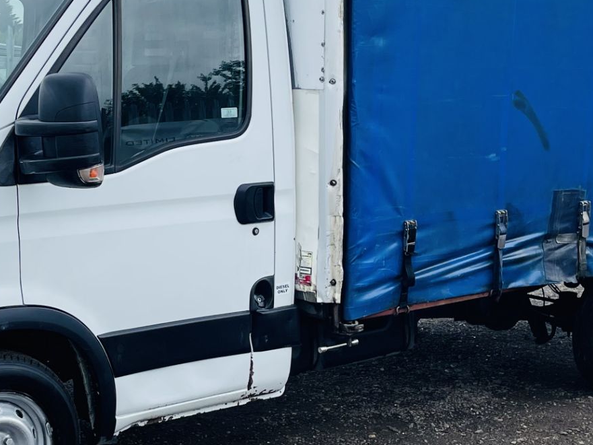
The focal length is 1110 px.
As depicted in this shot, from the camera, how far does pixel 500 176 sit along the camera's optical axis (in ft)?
18.2

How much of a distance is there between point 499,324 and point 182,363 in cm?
263

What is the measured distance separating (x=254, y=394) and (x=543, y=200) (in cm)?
185

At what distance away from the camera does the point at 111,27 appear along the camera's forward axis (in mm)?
4390

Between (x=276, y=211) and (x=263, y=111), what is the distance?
442 millimetres

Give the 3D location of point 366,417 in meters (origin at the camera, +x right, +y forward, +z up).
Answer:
(0.37, 6.11, -1.05)

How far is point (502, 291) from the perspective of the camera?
221 inches

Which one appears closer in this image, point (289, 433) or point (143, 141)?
point (143, 141)

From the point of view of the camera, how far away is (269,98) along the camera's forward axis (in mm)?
4773

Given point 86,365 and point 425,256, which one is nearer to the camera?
point 86,365

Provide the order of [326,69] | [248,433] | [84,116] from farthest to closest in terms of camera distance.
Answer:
[248,433], [326,69], [84,116]

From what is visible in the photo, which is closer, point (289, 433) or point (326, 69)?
point (326, 69)

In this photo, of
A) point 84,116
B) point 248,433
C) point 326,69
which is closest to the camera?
point 84,116

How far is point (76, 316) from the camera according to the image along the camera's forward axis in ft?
14.2

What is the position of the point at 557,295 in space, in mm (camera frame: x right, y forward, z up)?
(1569, 6898, -435)

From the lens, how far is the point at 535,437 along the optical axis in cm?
593

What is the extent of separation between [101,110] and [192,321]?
999 millimetres

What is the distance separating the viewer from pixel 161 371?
4652mm

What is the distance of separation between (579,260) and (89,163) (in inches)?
115

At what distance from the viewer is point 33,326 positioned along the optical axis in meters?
4.17

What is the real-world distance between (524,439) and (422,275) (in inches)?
47.6

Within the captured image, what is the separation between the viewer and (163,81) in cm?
452

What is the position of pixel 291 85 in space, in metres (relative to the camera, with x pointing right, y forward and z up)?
(-0.02, 4.86, 0.60)
